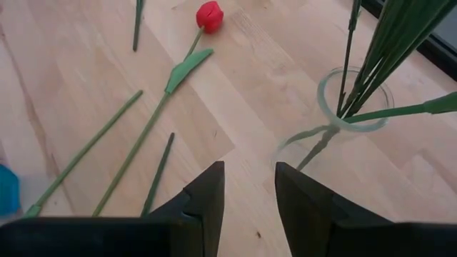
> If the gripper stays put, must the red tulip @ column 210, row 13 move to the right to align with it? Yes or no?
Yes
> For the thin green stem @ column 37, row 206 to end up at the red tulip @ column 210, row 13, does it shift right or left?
Right
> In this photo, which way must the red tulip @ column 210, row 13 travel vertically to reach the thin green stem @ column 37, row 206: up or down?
Down
